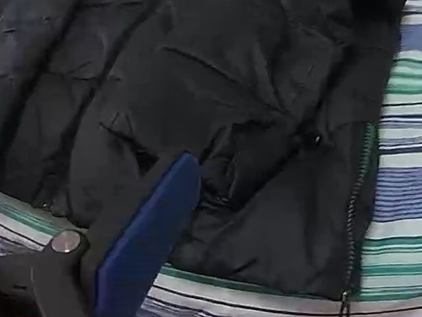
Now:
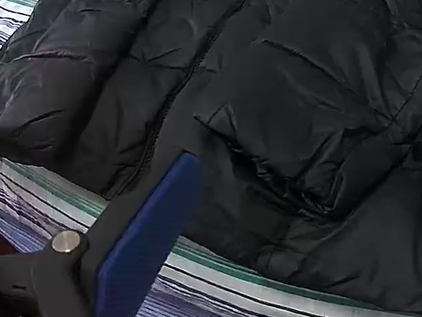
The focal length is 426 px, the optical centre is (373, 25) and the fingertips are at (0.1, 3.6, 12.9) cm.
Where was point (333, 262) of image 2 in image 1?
[233, 250]
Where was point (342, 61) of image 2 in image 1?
[237, 60]
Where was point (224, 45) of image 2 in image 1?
[130, 54]
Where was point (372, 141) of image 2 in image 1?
[267, 134]
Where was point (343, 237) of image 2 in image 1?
[241, 226]
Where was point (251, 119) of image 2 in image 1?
[151, 121]
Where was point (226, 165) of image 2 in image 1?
[133, 165]
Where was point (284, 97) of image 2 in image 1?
[183, 99]
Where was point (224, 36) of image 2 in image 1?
[131, 45]
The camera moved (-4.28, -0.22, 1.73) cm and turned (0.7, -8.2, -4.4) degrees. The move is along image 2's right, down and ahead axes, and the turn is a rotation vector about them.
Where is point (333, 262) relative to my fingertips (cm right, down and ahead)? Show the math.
Match in image 1: (233, 250)
Lens distortion: too large to triangulate
Depth by eye ≈ 23.3 cm
Right of the camera ≈ -2.5 cm
Down from the camera ≈ 14.6 cm
Offset = (right, down, depth) - fingertips = (-2.5, 14.6, 23.3) - (0.1, 3.6, 12.9) = (-2.6, 11.0, 10.4) cm
Between the fingers? no
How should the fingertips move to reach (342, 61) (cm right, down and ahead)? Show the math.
Match in image 1: (237, 60)
Lens distortion: too large to triangulate
Depth by eye ≈ 34.0 cm
Right of the camera = (x - centre x) * depth / focal length = (342 - 373) * 34.0 / 426 = -2.5 cm
Down from the camera = (y - centre y) * depth / focal length = (61 - 25) * 34.0 / 426 = 2.9 cm
Offset = (right, down, depth) - fingertips = (-2.5, 2.9, 34.0) - (0.1, 3.6, 12.9) = (-2.6, -0.7, 21.1) cm
Between the fingers? no
